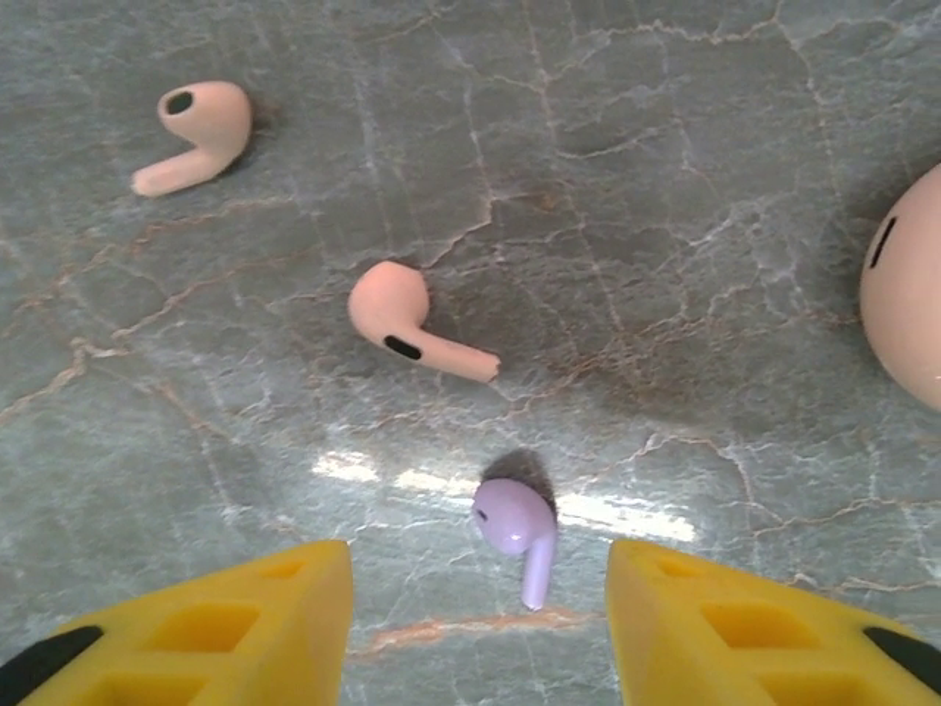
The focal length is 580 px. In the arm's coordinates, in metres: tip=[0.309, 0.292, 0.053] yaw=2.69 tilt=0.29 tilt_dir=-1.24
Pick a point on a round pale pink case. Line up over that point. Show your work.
Round pale pink case: pixel (904, 302)
Spot straight below the gripper: (508, 478)
Gap right in the picture ≈ 0.064 m
Gap up in the picture ≈ 0.041 m
Picture right, in the arm's axes = (cos(yaw), sin(yaw)) = (cos(2.69), sin(2.69)) = (-0.900, 0.436)
Picture up, in the arm's axes = (-sin(yaw), cos(yaw)) = (-0.436, -0.900)
Move = gap right × picture right + gap up × picture up = 0.064 × (-0.900, 0.436) + 0.041 × (-0.436, -0.900) = (-0.075, -0.009) m
New position = tip + move = (0.309, 0.292) + (-0.075, -0.009) = (0.234, 0.283) m
Length of the move = √((-0.075)² + (-0.009)²) = 0.076 m
Already lined up (within 0.02 m)? 0.076 ≥ 0.02, so no
